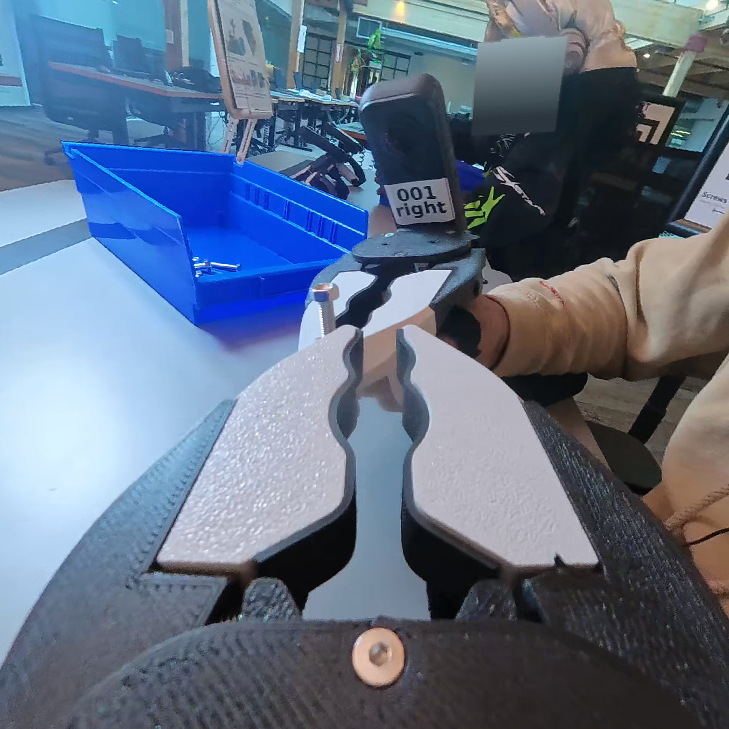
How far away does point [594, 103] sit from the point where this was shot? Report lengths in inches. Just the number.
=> 29.3
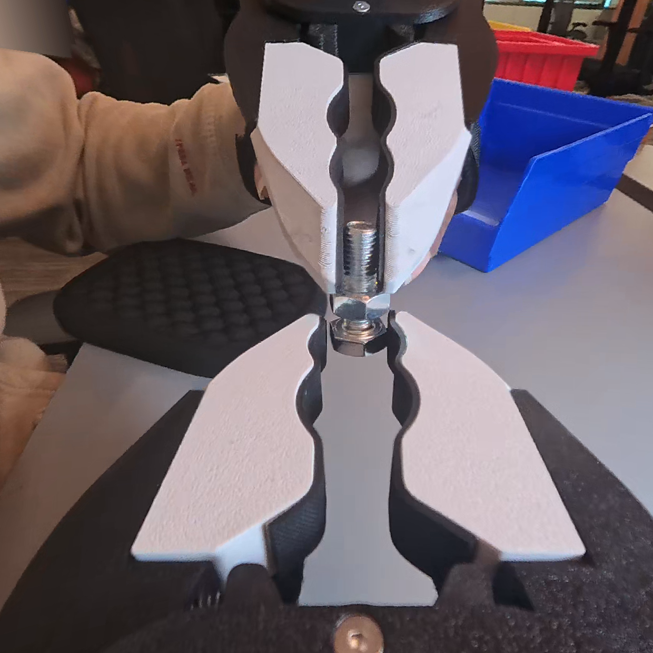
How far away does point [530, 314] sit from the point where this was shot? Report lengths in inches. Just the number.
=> 12.7
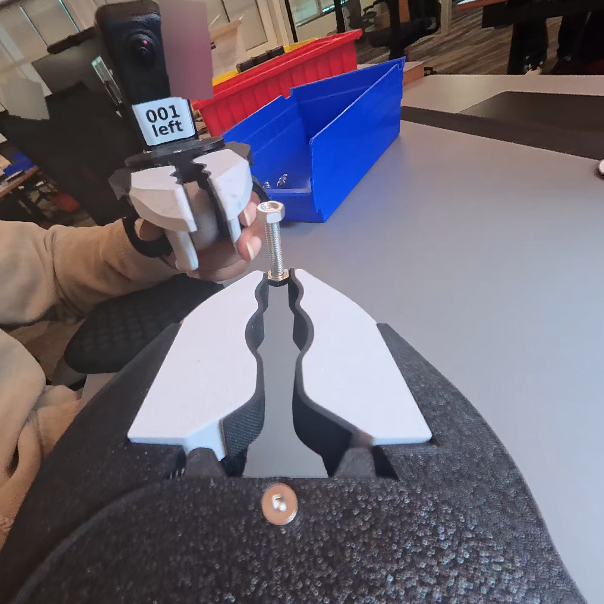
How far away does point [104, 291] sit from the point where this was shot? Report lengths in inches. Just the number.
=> 13.8
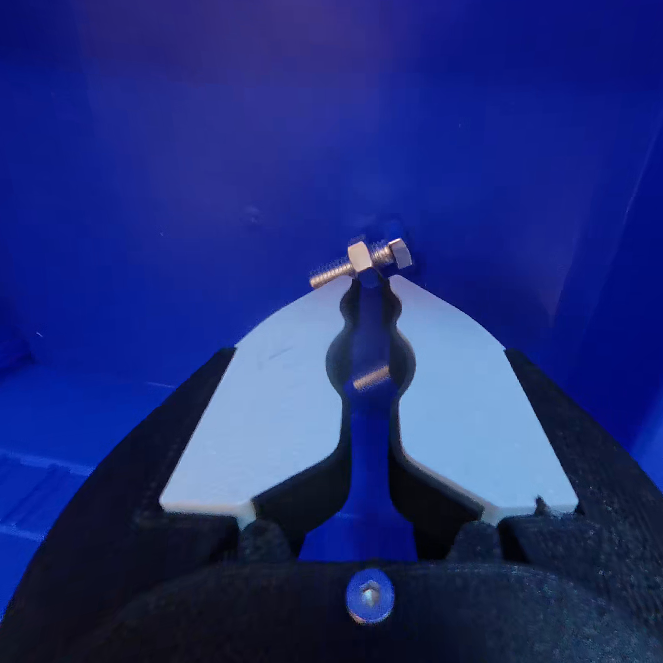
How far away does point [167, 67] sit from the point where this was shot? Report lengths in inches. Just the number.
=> 5.5
